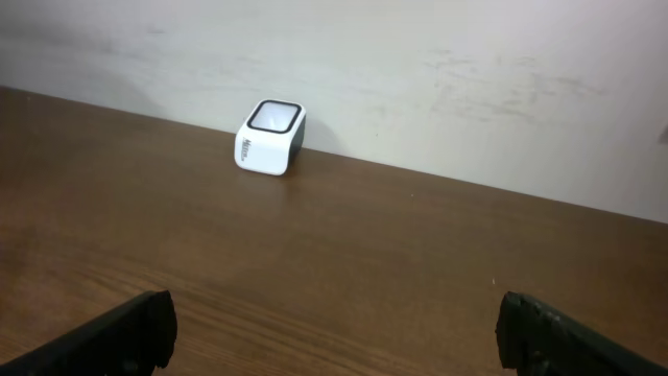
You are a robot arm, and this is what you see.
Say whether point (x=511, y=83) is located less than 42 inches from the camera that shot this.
Yep.
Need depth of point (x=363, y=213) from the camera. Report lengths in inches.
About 18.8 inches.
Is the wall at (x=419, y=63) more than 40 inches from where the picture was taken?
Nope.
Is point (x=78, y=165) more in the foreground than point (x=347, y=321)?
Nope.
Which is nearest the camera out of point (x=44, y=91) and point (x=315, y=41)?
Point (x=315, y=41).
